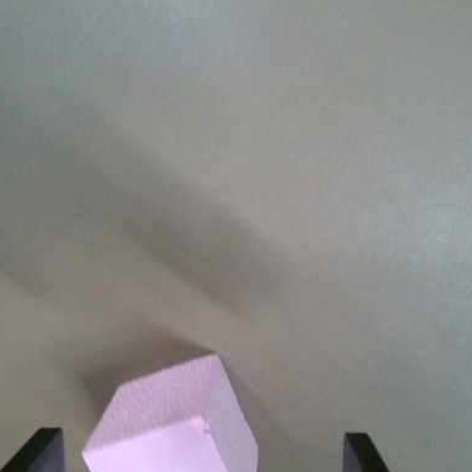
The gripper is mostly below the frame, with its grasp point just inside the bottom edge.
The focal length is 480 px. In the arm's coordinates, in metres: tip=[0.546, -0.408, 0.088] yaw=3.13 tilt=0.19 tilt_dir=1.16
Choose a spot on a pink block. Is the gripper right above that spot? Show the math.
Pink block: pixel (172, 449)
Where the gripper would land: (227, 347)
Error right in the picture ~ -0.020 m
Error up in the picture ~ -0.023 m
Picture right, in the arm's axes = (cos(yaw), sin(yaw)) = (cos(3.13), sin(3.13)) = (-1.000, 0.012)
Picture up, in the arm's axes = (-sin(yaw), cos(yaw)) = (-0.012, -1.000)
Move = error right * picture right + error up * picture up = -0.020 * (-1.000, 0.012) + (-0.023) * (-0.012, -1.000) = (0.020, 0.023) m
New position = tip + move = (0.546, -0.408) + (0.020, 0.023) = (0.566, -0.385) m
Distance to move = sqrt(0.020**2 + 0.023**2) = 0.030 m
Lined up (within 0.02 m)? 0.030 >= 0.02, so no
